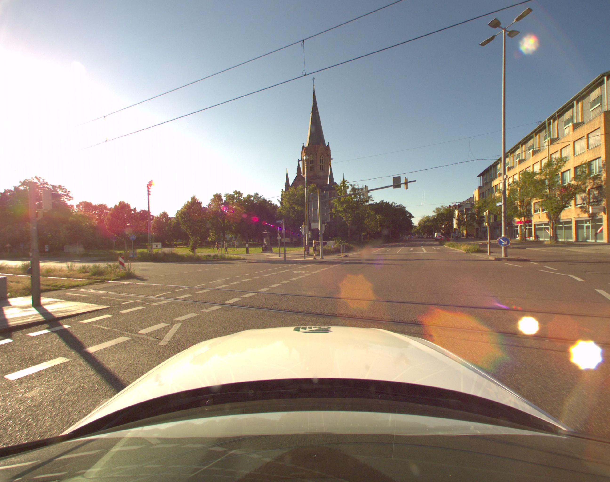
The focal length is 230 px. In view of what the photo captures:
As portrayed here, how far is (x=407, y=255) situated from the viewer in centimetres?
2053

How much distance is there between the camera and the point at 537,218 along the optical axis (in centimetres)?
4117

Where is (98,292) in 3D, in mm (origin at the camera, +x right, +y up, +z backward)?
(-7269, -1787, -7876)

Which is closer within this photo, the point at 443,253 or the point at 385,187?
the point at 385,187

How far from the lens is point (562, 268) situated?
10.1 m

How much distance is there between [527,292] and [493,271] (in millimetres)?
4329

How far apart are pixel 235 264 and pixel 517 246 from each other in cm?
3630

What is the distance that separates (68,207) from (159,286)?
3211 inches

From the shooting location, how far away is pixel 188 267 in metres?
16.6

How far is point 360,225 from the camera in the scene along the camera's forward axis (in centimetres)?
4937

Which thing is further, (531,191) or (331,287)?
(531,191)

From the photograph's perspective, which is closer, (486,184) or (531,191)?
(531,191)

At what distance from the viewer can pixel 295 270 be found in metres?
12.7

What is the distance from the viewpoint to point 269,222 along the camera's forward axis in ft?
213

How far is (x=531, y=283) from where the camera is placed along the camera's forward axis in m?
7.15

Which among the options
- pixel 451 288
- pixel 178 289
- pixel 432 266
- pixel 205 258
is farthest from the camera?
pixel 205 258

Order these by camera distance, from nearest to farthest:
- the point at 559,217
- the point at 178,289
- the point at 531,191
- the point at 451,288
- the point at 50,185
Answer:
the point at 451,288 < the point at 178,289 < the point at 531,191 < the point at 559,217 < the point at 50,185

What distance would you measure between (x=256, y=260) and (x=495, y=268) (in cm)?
1788

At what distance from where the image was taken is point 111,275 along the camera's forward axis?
11518mm

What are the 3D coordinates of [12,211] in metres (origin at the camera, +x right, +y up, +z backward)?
(-75.31, 7.06, -57.99)

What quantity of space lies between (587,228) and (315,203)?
37.6 metres

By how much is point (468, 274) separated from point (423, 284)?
131 inches

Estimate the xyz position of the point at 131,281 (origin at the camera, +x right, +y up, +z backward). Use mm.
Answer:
(-7872, -1834, -10099)
